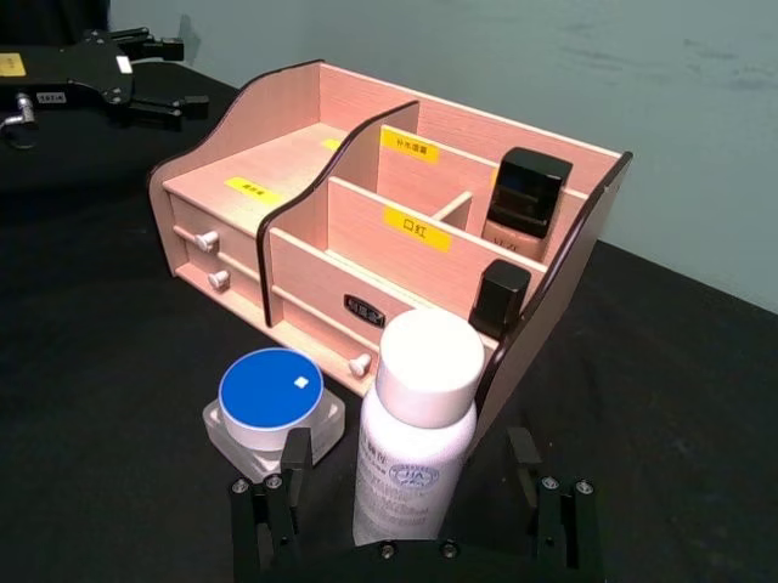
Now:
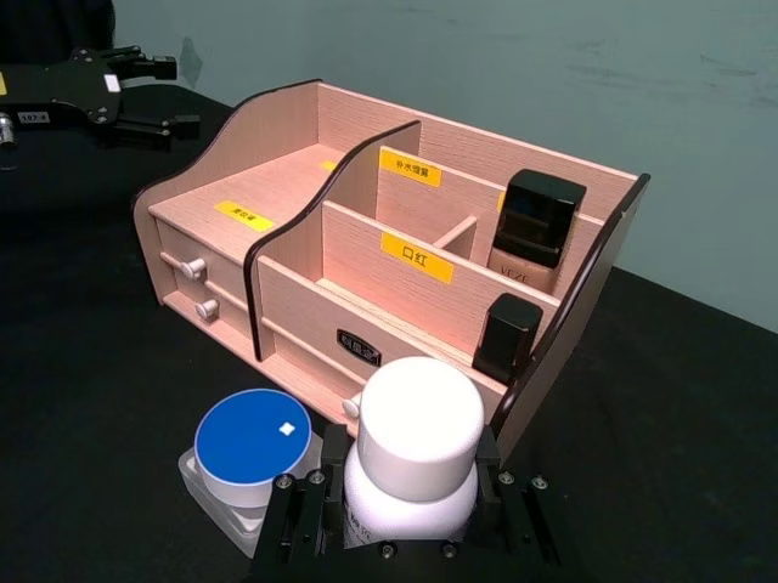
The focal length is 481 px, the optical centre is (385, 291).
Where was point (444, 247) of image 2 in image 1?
[442, 219]
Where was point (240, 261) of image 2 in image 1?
[252, 233]
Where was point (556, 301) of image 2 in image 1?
[543, 268]
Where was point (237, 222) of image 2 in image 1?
[247, 197]
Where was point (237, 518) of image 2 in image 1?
[258, 459]
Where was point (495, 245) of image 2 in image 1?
[489, 218]
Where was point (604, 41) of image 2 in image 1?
[594, 24]
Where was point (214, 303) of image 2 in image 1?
[225, 273]
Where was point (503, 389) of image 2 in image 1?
[495, 344]
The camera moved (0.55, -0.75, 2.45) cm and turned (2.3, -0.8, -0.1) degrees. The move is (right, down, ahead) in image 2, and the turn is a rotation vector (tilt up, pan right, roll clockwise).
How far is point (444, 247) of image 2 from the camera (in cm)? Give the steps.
Match in image 1: (442, 219)
Lens distortion: small
With the camera's turn undone = (442, 219) rotated by (-2.3, 0.8, 0.1) degrees = (449, 239)
Parallax in y = 239 - 247 = -8 px, too small to triangulate
Estimated depth ~ 28.6 cm
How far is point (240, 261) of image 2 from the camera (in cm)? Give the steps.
Match in image 1: (252, 233)
Lens distortion: small
With the camera's turn undone = (252, 233) rotated by (-2.3, 0.8, 0.1) degrees = (260, 252)
Parallax in x = 260 - 240 = 20 px
Pixels from centre = 260 - 385 = -125 px
Depth = (focal length * move right - pixels from centre * move ahead) / parallax = (481 * 0.55 - (-125) * 2.45) / 20 = (264.55 - (-306.25)) / 20 = 570.8 / 20 = 28.5 cm
